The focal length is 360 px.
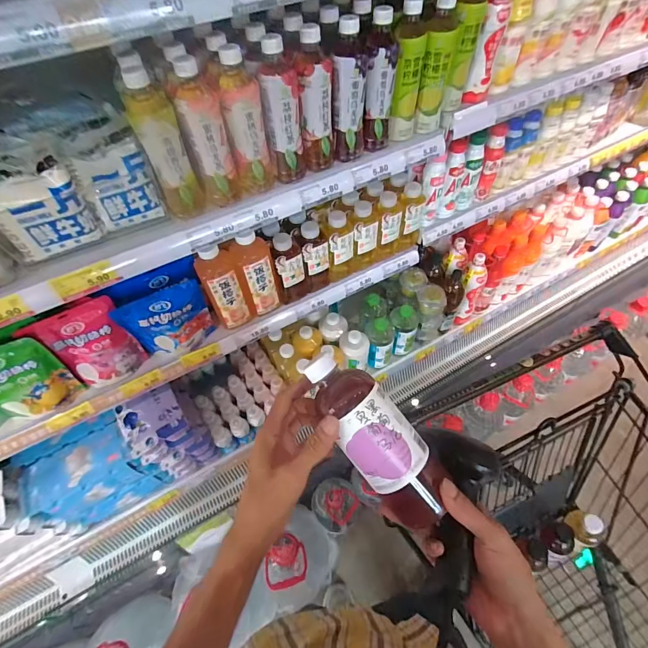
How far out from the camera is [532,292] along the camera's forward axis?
131.7 centimetres

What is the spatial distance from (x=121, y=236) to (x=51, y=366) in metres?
0.320

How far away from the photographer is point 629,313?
4.414ft

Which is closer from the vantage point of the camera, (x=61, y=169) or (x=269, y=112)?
(x=61, y=169)

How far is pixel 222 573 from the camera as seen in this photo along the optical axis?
298mm

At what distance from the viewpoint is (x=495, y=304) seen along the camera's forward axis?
1.289 meters

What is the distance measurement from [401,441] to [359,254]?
0.639m

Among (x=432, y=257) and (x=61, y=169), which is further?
(x=432, y=257)

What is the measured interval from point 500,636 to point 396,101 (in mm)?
744

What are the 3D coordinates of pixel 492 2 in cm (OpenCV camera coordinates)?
(28.3, -53.8, 59.9)

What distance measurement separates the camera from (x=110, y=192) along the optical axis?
531 millimetres

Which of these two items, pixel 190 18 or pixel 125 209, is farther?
pixel 125 209

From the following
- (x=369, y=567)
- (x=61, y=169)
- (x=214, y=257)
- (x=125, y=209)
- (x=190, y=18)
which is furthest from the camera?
(x=369, y=567)

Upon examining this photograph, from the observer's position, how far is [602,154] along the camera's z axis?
1.083 metres

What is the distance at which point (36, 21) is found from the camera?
34.6 cm

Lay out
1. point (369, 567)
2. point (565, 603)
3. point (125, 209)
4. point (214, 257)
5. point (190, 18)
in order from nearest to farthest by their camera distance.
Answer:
point (190, 18) < point (125, 209) < point (214, 257) < point (565, 603) < point (369, 567)

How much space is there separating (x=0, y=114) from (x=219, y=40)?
454 mm

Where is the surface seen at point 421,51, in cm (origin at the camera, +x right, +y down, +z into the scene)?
(16.1, -45.2, 59.3)

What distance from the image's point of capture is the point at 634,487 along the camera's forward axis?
74.6 centimetres

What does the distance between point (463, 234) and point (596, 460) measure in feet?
2.313

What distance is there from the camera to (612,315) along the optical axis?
130.1 centimetres

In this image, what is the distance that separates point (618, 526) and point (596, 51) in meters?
1.050

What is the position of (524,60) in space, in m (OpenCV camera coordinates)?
(0.404, -0.531, 0.721)
